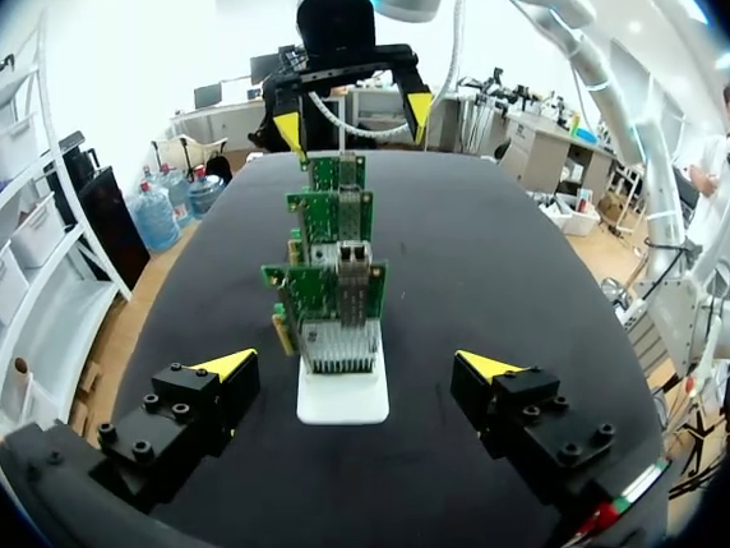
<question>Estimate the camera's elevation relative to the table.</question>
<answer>approximately 24.2 cm</answer>
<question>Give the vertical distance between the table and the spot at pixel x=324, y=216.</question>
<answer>approximately 13.0 cm</answer>
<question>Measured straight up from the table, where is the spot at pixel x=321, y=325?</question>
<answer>approximately 10.5 cm</answer>
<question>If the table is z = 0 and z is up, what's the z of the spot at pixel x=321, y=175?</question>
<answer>approximately 13.2 cm</answer>
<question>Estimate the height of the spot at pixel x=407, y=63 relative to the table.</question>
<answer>approximately 24.4 cm</answer>
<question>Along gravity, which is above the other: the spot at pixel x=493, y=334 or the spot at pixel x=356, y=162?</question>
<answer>the spot at pixel x=356, y=162</answer>
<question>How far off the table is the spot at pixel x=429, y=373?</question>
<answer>approximately 0.0 cm</answer>
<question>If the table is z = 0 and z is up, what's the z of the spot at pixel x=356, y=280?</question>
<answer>approximately 14.9 cm</answer>
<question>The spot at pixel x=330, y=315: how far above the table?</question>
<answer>approximately 11.1 cm</answer>
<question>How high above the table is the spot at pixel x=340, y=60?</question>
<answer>approximately 24.5 cm</answer>
